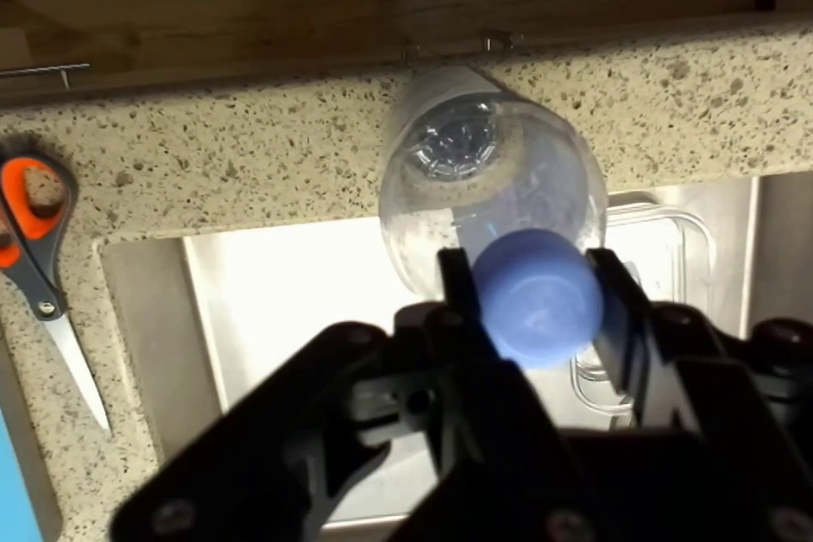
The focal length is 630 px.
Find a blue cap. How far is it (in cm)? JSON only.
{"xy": [537, 284], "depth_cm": 14.6}
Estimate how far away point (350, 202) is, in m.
0.399
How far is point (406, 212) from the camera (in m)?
0.227
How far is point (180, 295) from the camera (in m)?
0.520
